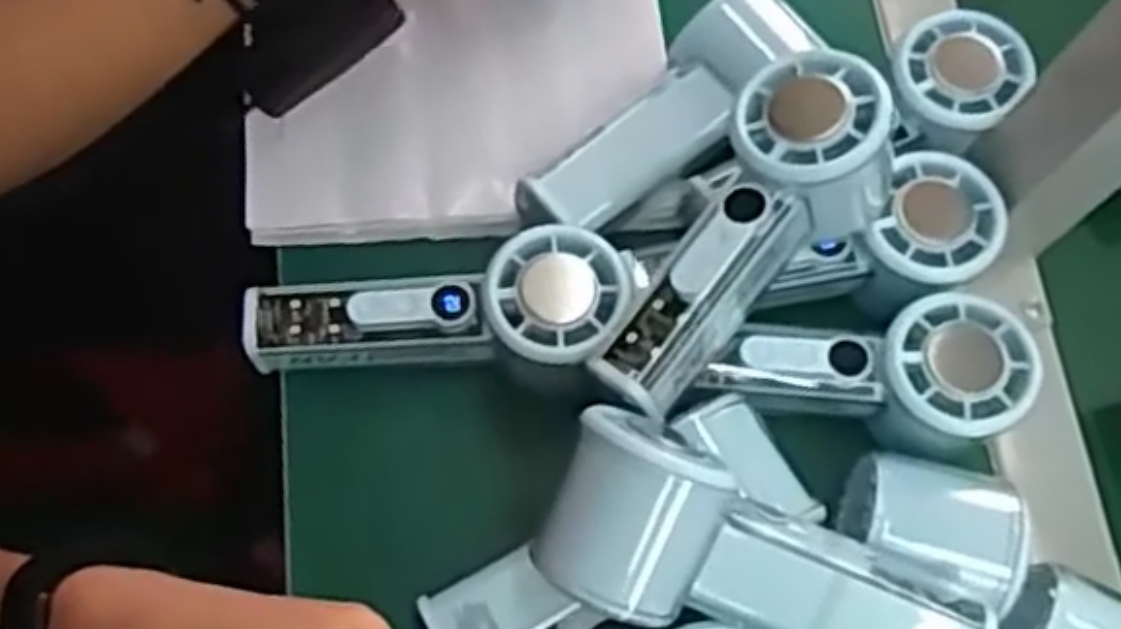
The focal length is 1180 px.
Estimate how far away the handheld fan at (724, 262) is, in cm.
45.4
